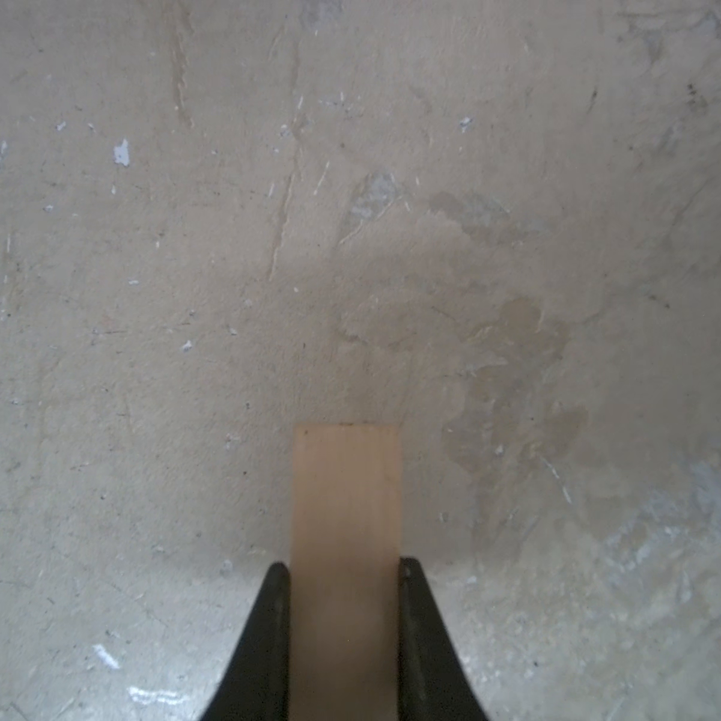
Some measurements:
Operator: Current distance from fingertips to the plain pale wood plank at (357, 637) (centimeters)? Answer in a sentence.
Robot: The Euclidean distance from the gripper fingertips to the plain pale wood plank at (357, 637) is 1.3 centimeters.
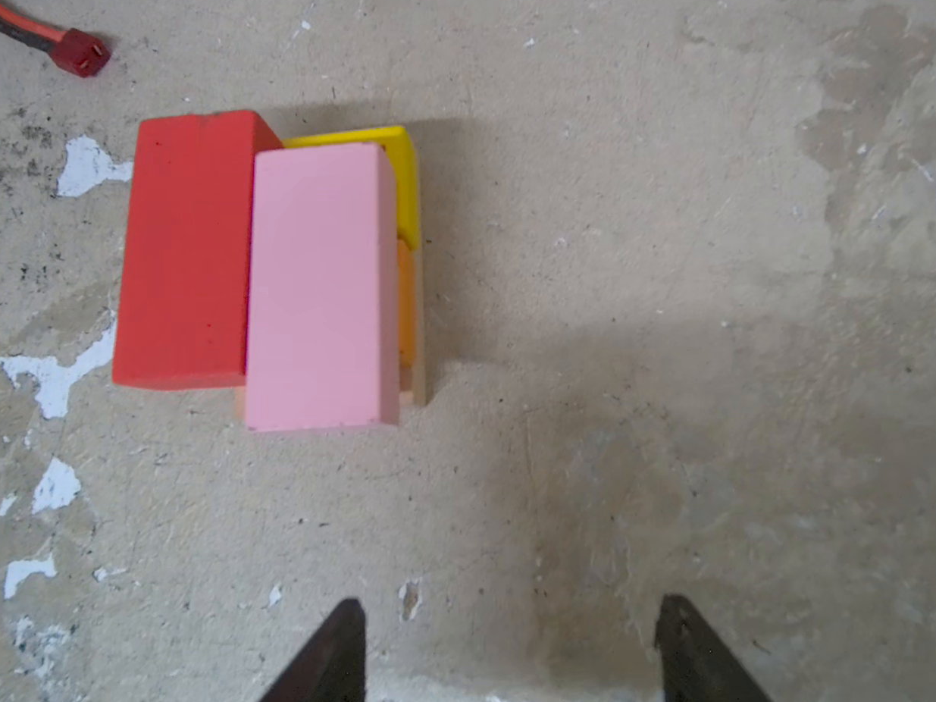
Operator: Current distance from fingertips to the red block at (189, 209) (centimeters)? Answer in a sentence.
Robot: The Euclidean distance from the gripper fingertips to the red block at (189, 209) is 10.7 centimeters.
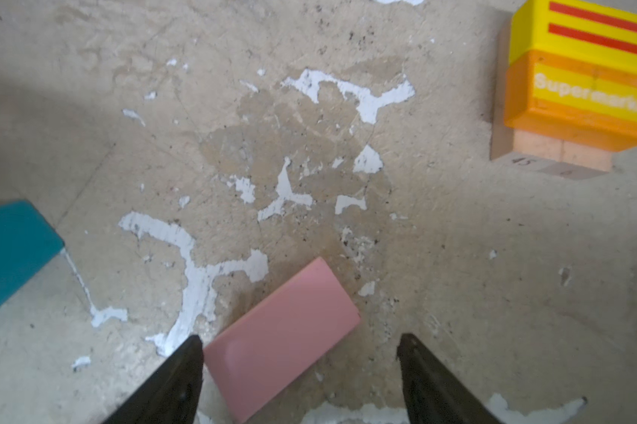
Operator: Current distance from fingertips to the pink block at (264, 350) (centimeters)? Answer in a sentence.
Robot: The Euclidean distance from the gripper fingertips to the pink block at (264, 350) is 1.5 centimeters.
